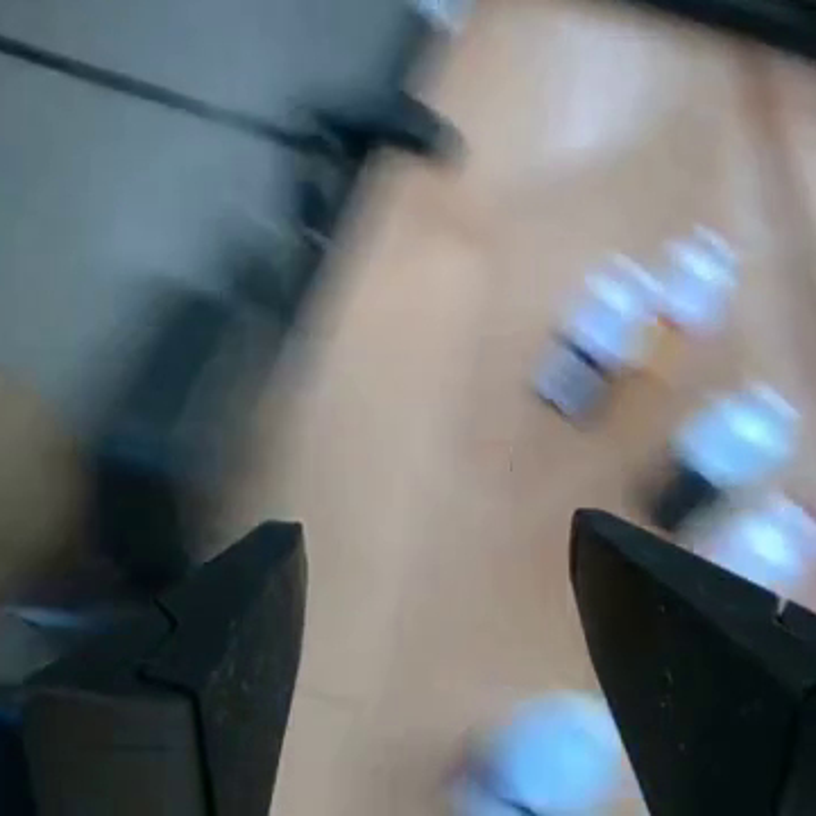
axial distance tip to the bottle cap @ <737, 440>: 60 millimeters
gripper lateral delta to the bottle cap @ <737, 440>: 74 millimeters to the right
